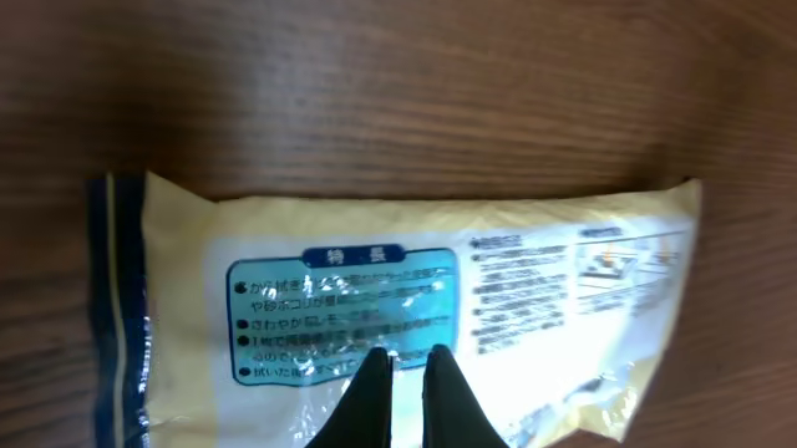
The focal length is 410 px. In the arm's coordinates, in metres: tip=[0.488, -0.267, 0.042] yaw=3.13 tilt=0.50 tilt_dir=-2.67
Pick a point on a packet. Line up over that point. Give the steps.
Packet: at (294, 281)
Where the gripper would land: (356, 321)
Error right in the picture ≈ -0.016 m
Error up in the picture ≈ 0.013 m
Picture right, in the arm's axes = (cos(yaw), sin(yaw)) = (cos(3.13), sin(3.13)) = (-1.000, 0.012)
Picture up, in the arm's axes = (-sin(yaw), cos(yaw)) = (-0.012, -1.000)
Move = error right * picture right + error up * picture up = -0.016 * (-1.000, 0.012) + 0.013 * (-0.012, -1.000) = (0.016, -0.013) m
Goal = tip + move = (0.488, -0.267) + (0.016, -0.013) = (0.504, -0.280) m
Length of the move = sqrt(0.016^2 + (-0.013)^2) = 0.021 m
Lined up to begin with (within 0.02 m)? 0.021 >= 0.02, so no
